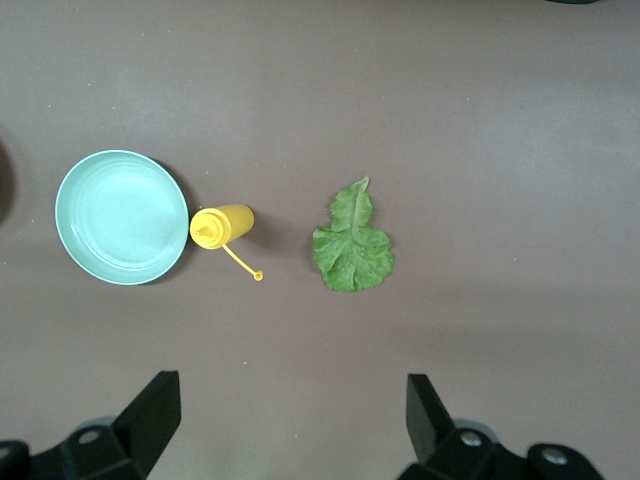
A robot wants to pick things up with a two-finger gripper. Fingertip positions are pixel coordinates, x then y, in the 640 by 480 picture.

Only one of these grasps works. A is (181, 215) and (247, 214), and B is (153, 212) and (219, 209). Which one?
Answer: A

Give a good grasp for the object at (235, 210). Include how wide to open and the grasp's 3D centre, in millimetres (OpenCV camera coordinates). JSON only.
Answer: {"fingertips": [[182, 224], [245, 240]], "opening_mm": 78, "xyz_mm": [-128, -11, 458]}

